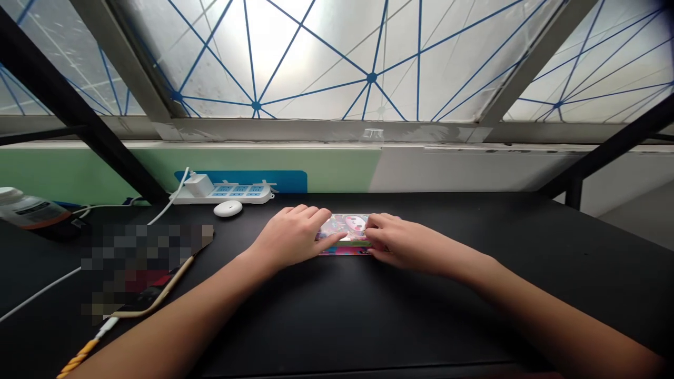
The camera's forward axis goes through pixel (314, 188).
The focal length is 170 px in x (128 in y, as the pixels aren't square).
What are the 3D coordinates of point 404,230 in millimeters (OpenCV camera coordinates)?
(123, 77, 228)

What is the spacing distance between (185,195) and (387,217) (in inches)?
17.69

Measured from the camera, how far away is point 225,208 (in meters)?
0.372

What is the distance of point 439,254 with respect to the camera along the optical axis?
0.191 metres

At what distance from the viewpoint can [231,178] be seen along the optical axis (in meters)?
0.459

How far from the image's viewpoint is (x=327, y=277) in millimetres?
284

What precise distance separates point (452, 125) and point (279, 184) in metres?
0.516

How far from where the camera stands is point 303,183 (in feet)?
1.559

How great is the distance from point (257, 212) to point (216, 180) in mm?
173

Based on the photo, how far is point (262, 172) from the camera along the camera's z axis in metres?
0.455

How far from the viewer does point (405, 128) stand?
1.461 ft

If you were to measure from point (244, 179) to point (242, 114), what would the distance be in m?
0.216

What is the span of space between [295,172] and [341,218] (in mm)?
212

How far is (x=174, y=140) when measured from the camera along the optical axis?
0.432 metres

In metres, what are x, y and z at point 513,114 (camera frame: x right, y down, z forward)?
(0.581, -0.284, 0.486)

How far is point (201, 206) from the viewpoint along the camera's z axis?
42.2 cm

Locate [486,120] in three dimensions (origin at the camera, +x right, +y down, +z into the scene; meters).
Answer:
(0.448, -0.233, 0.435)
